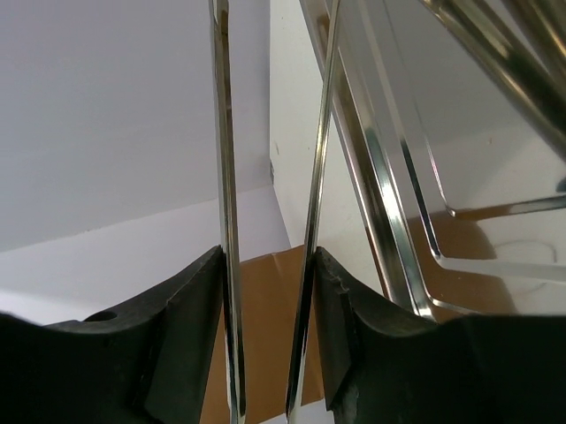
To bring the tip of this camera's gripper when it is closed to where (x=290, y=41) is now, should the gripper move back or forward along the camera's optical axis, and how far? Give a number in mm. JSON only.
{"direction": "forward", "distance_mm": 197}

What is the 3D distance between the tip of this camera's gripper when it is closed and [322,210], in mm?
263

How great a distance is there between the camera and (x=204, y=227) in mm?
948

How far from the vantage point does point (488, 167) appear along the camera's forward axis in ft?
0.399

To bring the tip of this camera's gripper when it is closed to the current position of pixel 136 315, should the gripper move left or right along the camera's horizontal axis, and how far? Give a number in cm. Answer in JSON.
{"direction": "left", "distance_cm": 2.6}

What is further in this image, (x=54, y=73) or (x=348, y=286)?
(x=54, y=73)

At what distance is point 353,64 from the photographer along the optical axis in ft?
0.688

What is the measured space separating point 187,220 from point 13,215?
384 millimetres

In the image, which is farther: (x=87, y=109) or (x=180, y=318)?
(x=87, y=109)

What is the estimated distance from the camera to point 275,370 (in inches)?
18.96

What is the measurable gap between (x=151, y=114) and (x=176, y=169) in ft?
0.706

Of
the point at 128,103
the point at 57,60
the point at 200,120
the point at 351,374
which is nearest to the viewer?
the point at 351,374

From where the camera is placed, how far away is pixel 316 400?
0.478m

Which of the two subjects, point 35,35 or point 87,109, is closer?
point 35,35

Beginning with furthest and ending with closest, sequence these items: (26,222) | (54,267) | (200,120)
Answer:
(54,267) > (26,222) > (200,120)

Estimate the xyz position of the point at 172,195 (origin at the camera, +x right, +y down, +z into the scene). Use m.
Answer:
(-0.278, -0.055, 0.872)

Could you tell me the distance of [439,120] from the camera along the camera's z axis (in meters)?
0.142

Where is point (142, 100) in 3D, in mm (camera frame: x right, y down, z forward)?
(-206, -172, 504)

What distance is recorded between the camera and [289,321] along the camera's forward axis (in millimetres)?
497

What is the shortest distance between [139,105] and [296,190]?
26.9cm

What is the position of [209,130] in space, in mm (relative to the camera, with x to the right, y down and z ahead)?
(-136, -160, 635)

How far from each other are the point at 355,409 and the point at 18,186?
0.767 metres

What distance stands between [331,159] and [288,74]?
0.139 m

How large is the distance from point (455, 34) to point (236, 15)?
0.348 meters

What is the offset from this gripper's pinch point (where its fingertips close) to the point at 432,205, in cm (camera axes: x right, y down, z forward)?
(7.7, -2.2, 1.5)

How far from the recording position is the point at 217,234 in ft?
3.100

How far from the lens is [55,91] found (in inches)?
17.37
